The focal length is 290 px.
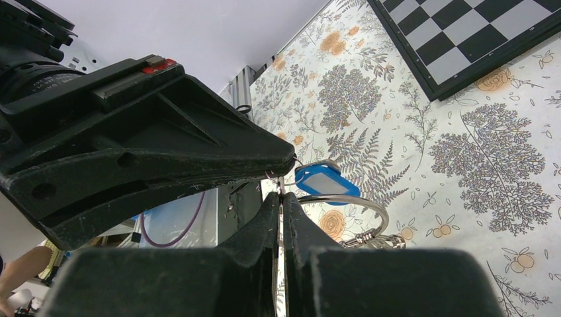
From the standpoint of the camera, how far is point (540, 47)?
10.80 inches

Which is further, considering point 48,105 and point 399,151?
point 399,151

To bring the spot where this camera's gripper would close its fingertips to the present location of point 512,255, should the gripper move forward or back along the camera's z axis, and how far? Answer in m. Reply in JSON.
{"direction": "forward", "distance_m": 0.075}

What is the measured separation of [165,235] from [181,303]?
2.492ft

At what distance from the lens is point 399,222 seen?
30.2 centimetres

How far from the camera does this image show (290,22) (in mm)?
733

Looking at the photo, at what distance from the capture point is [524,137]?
0.829ft

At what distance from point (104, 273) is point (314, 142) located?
0.43m

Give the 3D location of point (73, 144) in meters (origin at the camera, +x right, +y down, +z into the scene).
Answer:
(-0.093, -0.008, 0.125)

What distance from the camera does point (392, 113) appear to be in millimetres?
369

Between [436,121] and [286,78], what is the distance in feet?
1.19

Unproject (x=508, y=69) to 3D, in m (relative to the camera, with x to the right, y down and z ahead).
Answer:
(0.228, -0.094, 0.287)

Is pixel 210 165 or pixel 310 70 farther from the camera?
pixel 310 70

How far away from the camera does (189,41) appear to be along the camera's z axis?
2.413 feet

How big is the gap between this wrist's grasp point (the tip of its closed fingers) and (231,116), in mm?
55

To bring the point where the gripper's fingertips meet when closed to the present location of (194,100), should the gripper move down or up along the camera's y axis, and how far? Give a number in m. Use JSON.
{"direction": "up", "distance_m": 0.054}

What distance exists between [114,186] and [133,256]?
0.393 feet

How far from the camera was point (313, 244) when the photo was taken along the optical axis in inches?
3.13

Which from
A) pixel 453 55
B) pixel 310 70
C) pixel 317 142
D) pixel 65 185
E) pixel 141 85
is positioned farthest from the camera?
pixel 310 70

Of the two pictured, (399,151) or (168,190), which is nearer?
(168,190)

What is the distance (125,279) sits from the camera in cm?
3.2

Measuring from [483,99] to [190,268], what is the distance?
0.35 metres

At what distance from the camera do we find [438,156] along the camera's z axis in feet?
0.99

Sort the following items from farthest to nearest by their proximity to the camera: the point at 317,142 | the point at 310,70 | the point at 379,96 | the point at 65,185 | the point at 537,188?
the point at 310,70, the point at 317,142, the point at 379,96, the point at 537,188, the point at 65,185

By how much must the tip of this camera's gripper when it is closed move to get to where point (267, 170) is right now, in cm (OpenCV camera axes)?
(-0.7, -1.4, 0.0)

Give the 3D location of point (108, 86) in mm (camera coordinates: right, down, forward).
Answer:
(-87, -37, 141)
